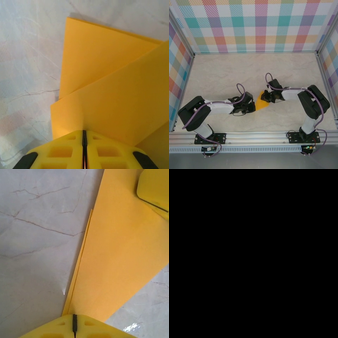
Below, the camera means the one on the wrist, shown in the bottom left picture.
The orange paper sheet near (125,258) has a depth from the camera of 4.2 inches.
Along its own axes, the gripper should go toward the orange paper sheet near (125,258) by 1.3 inches to the right and 1.1 inches up.
